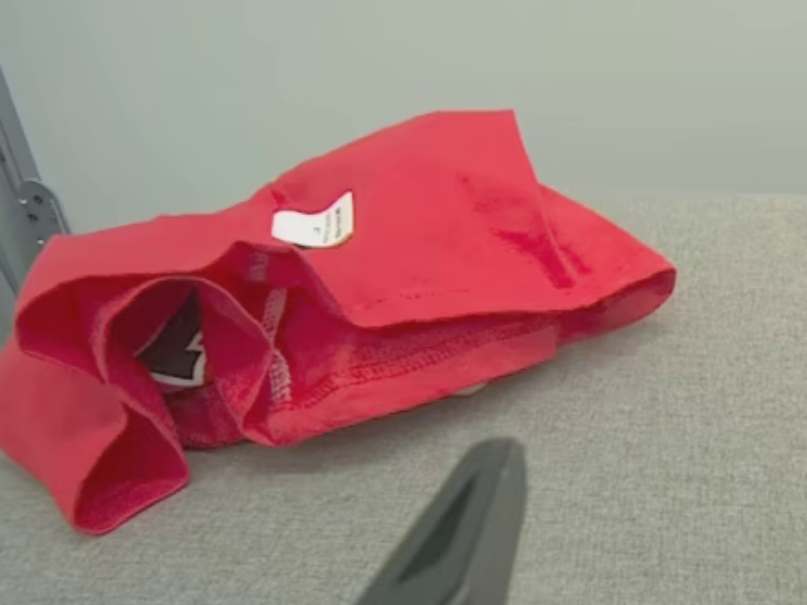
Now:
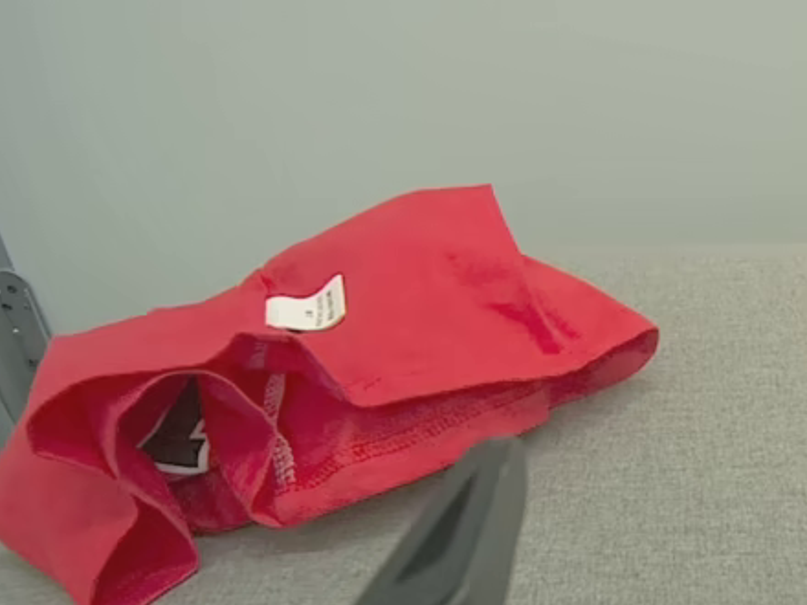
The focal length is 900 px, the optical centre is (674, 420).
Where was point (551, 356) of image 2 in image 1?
[561, 290]
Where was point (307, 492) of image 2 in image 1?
[301, 411]
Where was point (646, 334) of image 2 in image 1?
[662, 274]
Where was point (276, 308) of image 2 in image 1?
[283, 222]
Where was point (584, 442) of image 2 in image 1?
[591, 382]
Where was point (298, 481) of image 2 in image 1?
[292, 399]
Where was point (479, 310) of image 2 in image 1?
[491, 238]
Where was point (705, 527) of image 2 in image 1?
[708, 476]
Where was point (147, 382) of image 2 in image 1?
[140, 285]
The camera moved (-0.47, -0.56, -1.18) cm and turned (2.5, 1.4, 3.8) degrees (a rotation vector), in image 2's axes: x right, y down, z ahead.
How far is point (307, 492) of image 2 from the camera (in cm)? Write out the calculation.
Match in image 1: (301, 411)
Lens distortion: small
With the camera's turn undone = (301, 411) rotated by (-2.5, -1.4, -3.8) degrees = (276, 476)
Disparity in x = 276 − 307 = -31 px
Pixels from centre = 276 − 674 = -398 px
Depth = (focal length × move right − pixels from centre × move ahead) / disparity = (900 × (-0.47) − (-398) × (-1.18)) / (-31) = (-423 − 469.64) / (-31) = -892.64 / (-31) = 28.8 cm
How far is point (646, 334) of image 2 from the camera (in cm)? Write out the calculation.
Match in image 1: (662, 274)
Lens distortion: small
With the camera's turn undone = (662, 274) rotated by (-2.5, -1.4, -3.8) degrees = (632, 316)
Disparity in y = 316 − 334 = -18 px
Pixels from centre = 316 − 420 = -104 px
Depth = (focal length × move down − pixels from centre × move ahead) / disparity = (900 × (-0.56) − (-104) × (-1.18)) / (-18) = (-504 − 122.72) / (-18) = -626.72 / (-18) = 34.8 cm
